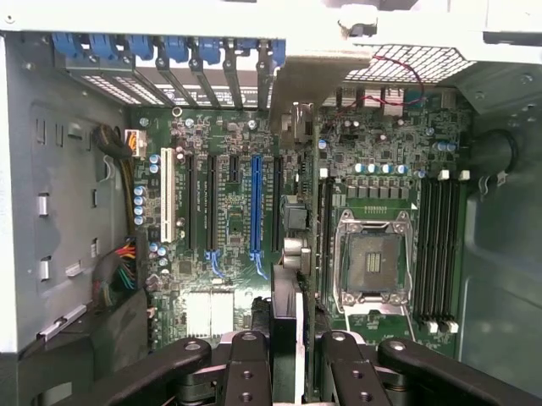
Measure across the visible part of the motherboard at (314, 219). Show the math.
True size: about 31.3 cm
Edges: (136, 215), (462, 223)
Size in the image = sqrt((462 - 136)^2 + (223 - 215)^2) = 326 px
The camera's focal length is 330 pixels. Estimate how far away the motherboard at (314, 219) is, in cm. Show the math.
Depth = focal length * true size / size in the image = 330 * 31.3 / 326 = 31.7 cm
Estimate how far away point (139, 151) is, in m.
0.29
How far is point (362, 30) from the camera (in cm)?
16.4
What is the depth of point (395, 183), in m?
0.32
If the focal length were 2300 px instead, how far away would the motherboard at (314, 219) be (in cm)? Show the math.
Depth = focal length * true size / size in the image = 2300 * 31.3 / 326 = 220.8 cm
